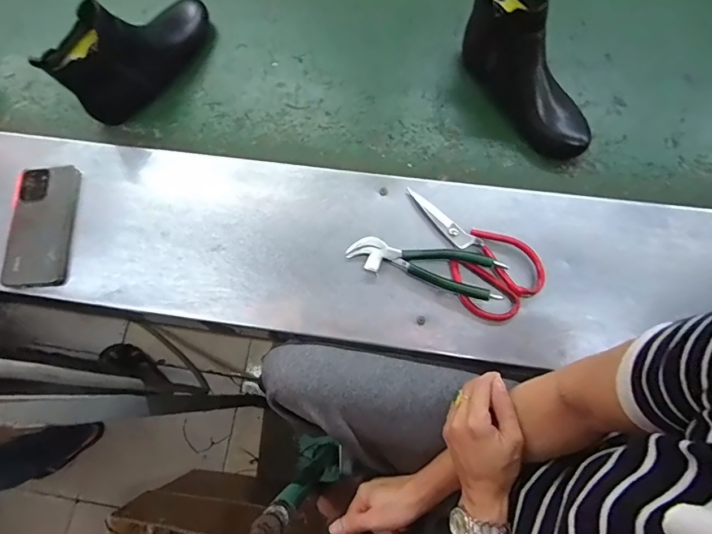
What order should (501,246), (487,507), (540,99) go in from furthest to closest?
1. (540,99)
2. (501,246)
3. (487,507)

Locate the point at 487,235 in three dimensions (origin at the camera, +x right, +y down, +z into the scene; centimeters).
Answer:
(16.8, -4.1, 52.5)

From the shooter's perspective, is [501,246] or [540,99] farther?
[540,99]

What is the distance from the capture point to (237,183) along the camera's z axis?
1.854 ft

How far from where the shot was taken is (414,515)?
0.478m

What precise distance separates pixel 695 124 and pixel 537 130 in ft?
0.736

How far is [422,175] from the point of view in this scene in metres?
0.589

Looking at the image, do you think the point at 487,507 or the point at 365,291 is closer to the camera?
the point at 487,507

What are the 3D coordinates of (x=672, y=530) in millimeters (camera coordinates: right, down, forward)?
(149, 124, 195)

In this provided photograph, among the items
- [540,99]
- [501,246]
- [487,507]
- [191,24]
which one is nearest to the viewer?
[487,507]

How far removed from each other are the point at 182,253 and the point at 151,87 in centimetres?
29.3

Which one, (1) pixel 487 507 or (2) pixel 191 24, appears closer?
(1) pixel 487 507

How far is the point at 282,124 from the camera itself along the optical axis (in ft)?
2.089

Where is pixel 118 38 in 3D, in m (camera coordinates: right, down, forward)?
(-0.324, -0.312, 0.564)

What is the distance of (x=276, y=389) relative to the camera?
50.0 cm

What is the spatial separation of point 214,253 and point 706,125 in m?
0.714

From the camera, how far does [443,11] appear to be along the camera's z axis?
70.9cm

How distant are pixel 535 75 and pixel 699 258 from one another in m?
0.314

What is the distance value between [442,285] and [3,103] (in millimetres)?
745

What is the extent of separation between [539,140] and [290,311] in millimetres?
428

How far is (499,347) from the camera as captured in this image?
0.497m

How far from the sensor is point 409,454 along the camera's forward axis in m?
0.504

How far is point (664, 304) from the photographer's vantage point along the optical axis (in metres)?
0.507
